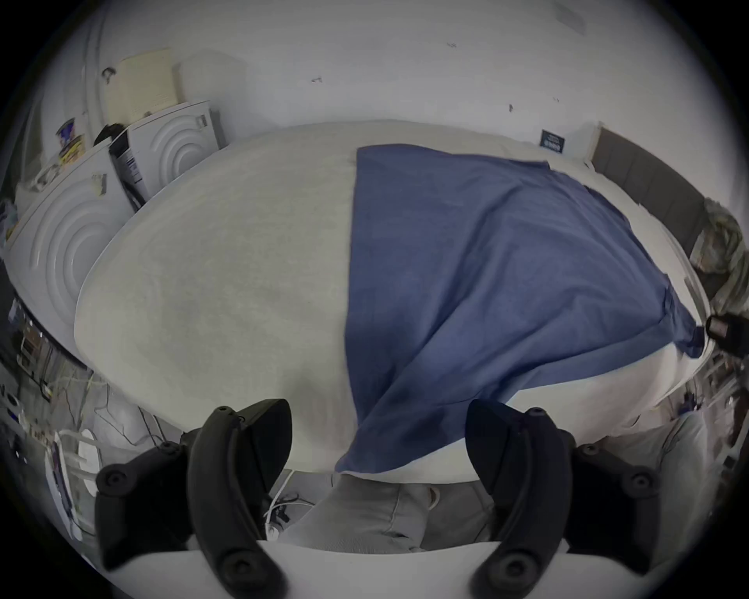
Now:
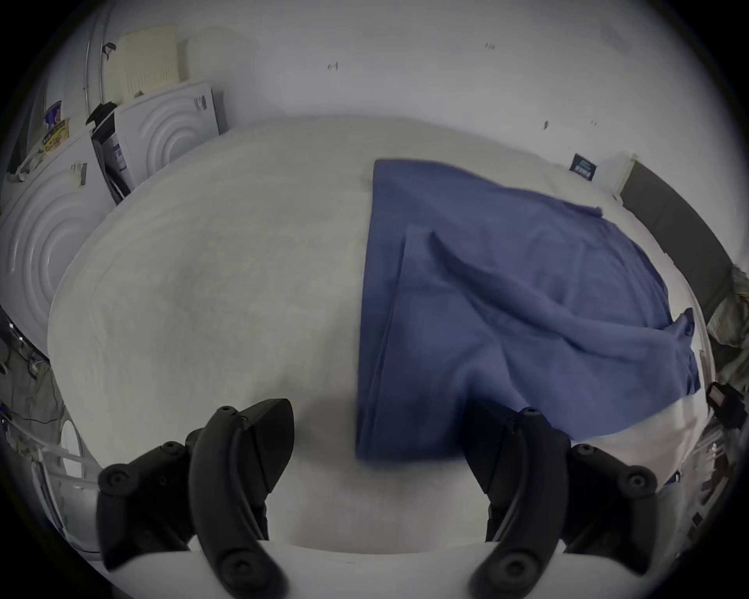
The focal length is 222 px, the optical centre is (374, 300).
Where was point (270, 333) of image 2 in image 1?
[300, 225]
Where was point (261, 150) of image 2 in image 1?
[268, 152]
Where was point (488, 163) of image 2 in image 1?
[448, 142]
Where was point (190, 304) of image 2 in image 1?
[243, 226]
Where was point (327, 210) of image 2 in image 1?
[327, 176]
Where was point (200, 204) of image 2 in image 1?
[232, 186]
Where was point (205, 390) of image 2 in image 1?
[258, 255]
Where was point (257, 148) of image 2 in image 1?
[265, 151]
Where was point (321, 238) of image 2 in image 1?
[325, 188]
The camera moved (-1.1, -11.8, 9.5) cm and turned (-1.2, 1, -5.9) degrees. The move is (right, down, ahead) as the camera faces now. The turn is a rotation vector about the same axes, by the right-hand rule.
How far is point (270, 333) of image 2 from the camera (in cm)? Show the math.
Same point in image 1: (300, 225)
Lens distortion: too large to triangulate
Depth: about 13.3 cm
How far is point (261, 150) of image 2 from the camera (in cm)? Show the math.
Same point in image 1: (268, 152)
Lens distortion: too large to triangulate
Depth: about 35.4 cm
